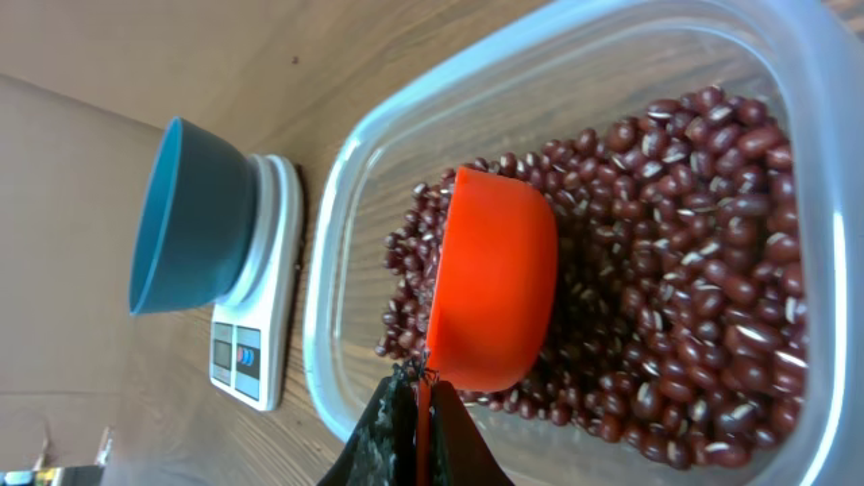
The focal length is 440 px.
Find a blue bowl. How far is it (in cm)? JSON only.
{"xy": [199, 203], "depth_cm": 31.1}
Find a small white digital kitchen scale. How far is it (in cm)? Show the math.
Pixel: (250, 311)
Edge pixels: (241, 400), (272, 155)
Apparent size = √((272 - 241)² + (400 - 155)²) = 247 px
Physical size ≈ 21.2 cm
Distance = focal length × physical size / apparent size = 440 × 21.2 / 247 = 37.8 cm
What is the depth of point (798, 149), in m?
0.088
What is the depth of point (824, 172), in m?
0.084
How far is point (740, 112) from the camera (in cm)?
9.6
